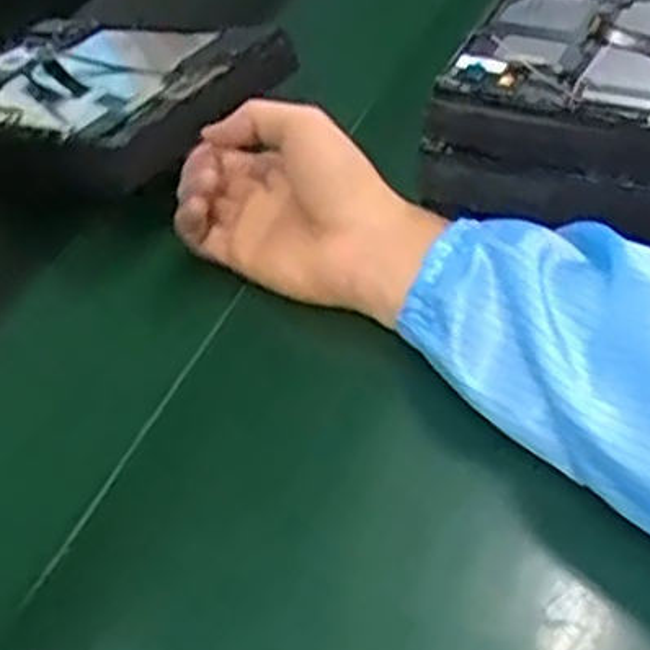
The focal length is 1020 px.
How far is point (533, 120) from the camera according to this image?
0.456 meters

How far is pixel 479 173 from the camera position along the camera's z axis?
0.484 metres

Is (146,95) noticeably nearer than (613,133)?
No

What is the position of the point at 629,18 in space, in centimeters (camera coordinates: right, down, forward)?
(15.2, -15.2, 49.8)

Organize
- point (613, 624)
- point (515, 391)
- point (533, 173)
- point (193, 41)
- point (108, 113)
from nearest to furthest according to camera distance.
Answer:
point (613, 624) < point (515, 391) < point (533, 173) < point (108, 113) < point (193, 41)

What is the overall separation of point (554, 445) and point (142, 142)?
0.873ft

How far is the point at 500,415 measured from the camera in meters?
0.435

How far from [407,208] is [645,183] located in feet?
0.360

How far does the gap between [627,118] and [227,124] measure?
0.653 ft

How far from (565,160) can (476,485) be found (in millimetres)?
151

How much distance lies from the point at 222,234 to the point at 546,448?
0.678ft

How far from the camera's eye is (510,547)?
1.357 ft

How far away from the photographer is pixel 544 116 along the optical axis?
0.455 m

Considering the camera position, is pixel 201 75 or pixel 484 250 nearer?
pixel 484 250

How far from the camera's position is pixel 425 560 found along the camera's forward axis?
1.371 ft

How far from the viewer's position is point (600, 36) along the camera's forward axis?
0.493 metres

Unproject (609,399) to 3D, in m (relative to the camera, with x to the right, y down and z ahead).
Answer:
(0.108, 0.028, 0.393)

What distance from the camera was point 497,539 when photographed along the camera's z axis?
0.418 meters

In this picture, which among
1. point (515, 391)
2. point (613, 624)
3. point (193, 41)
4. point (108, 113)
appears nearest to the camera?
point (613, 624)

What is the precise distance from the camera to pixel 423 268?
1.534 ft

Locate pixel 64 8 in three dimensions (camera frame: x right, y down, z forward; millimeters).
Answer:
(-238, -288, 909)

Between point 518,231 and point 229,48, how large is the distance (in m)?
0.244
